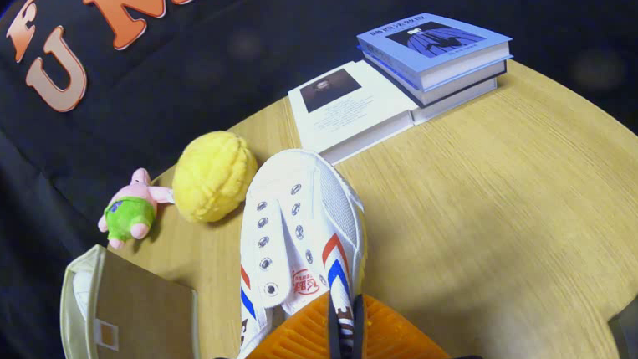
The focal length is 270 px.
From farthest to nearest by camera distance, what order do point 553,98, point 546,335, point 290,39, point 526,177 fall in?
point 290,39 > point 553,98 > point 526,177 > point 546,335

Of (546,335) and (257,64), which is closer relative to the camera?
(546,335)

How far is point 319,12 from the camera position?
0.535 meters

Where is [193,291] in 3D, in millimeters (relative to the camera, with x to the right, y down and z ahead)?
(-180, 176, 325)

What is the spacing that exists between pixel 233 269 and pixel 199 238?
0.117 meters

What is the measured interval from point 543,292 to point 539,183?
0.442ft

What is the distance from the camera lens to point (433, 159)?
0.314m

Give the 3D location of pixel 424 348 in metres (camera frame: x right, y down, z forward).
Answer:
(0.038, 0.074, 0.080)

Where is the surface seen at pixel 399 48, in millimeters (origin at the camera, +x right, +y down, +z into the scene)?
(108, -213, 332)

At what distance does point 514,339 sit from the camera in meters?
0.140

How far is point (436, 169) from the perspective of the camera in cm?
30.2

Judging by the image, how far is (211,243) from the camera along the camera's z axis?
39.1 cm

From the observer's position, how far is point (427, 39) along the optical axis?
1.045ft

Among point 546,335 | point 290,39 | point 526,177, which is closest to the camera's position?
point 546,335

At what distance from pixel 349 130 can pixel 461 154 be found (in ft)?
0.504

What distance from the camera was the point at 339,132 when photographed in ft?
1.231

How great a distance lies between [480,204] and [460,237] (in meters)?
0.047

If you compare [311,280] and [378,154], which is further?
[378,154]

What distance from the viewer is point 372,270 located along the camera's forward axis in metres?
0.252

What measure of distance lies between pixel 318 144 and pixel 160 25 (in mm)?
556

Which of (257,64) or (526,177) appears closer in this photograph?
(526,177)

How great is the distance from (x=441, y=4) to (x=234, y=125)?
655 millimetres

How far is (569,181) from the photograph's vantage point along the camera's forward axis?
202mm
